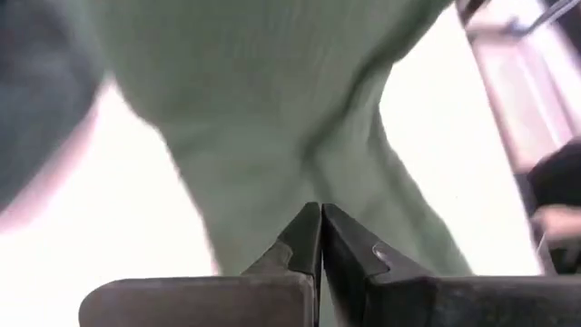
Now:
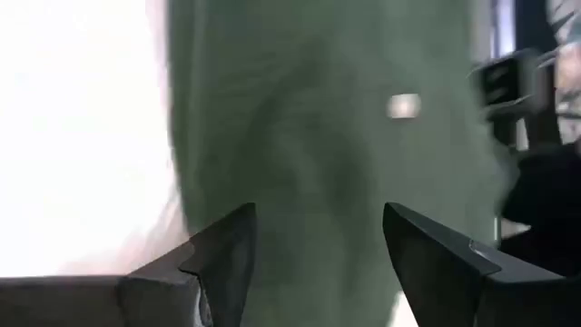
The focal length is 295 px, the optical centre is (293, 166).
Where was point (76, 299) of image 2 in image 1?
on the gripper
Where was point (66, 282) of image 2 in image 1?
on the gripper
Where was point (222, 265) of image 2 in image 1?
on the gripper
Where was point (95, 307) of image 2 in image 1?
on the gripper
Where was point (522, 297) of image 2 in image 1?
on the gripper
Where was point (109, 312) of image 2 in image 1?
on the gripper
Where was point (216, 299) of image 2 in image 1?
on the gripper
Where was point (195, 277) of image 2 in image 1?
on the gripper
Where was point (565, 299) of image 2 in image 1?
on the gripper
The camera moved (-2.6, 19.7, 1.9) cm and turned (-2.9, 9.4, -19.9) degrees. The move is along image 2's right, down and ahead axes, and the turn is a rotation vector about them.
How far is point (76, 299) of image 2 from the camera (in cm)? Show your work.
Match in image 1: it moves with the camera, so can't triangulate
Estimated depth ≈ 3.6 cm
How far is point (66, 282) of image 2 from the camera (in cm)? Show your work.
Match in image 1: it moves with the camera, so can't triangulate
Estimated depth ≈ 3.5 cm
